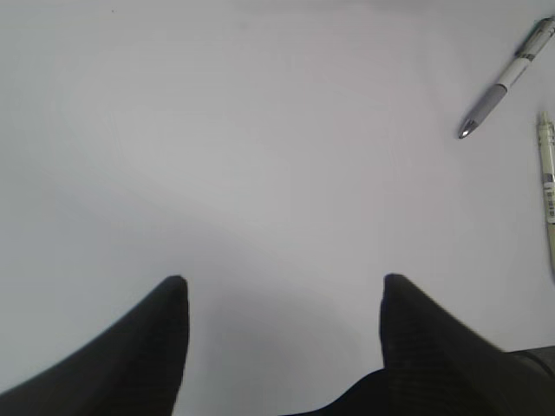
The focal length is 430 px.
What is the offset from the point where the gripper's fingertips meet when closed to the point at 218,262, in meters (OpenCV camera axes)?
(-0.043, 0.016, 0.176)

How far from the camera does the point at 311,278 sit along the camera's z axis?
30.9 centimetres

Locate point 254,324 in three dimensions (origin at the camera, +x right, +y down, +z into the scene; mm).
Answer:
(-16, 92, 300)

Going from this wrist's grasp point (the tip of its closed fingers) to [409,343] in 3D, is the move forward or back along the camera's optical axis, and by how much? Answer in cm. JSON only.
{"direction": "back", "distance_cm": 2.2}

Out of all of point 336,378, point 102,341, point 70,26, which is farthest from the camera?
point 336,378

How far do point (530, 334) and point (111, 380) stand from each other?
0.366 m

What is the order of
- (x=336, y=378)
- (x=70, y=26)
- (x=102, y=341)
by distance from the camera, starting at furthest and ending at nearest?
1. (x=336, y=378)
2. (x=70, y=26)
3. (x=102, y=341)

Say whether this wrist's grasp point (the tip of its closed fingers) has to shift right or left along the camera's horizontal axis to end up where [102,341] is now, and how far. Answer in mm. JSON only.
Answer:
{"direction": "left", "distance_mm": 37}

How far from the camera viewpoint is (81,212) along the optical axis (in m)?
0.280

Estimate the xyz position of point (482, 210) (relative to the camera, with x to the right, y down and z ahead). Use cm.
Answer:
(16.2, 1.3, 33.9)

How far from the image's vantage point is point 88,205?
281mm

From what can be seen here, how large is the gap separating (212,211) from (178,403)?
0.131 m

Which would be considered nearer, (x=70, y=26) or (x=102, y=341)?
(x=102, y=341)

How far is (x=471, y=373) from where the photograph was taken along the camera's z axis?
7.3 cm

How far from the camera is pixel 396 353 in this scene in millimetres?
107

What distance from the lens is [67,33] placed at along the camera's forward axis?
28.1 centimetres

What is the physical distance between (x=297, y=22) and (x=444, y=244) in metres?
0.201

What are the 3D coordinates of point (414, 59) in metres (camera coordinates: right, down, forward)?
(0.105, -0.104, 0.331)

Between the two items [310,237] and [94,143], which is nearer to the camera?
[94,143]

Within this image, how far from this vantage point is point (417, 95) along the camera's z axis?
0.331m

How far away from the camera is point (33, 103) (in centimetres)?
27.6

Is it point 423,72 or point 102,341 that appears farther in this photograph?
point 423,72

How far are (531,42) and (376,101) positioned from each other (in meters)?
0.139

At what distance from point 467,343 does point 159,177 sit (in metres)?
0.241

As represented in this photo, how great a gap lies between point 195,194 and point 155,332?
20.7 centimetres

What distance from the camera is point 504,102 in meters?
0.346

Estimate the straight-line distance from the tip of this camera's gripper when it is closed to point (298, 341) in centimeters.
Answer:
19.9
